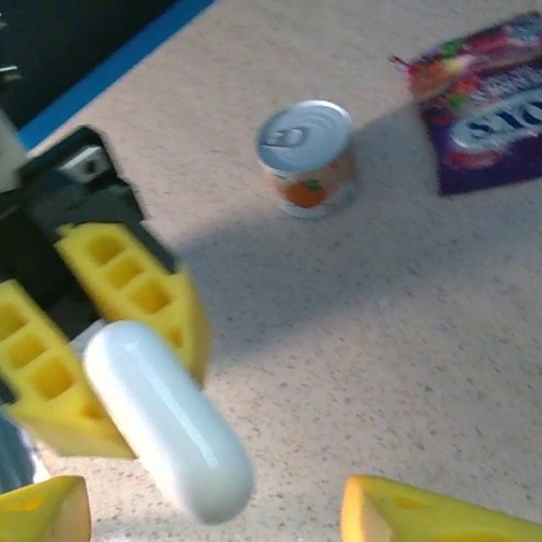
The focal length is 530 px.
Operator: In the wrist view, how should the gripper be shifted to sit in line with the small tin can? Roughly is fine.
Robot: right 7cm, then up 1cm
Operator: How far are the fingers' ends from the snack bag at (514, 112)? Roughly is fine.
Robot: 41cm
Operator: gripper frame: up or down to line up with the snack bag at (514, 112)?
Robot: up
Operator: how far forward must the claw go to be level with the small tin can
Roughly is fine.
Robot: 35cm
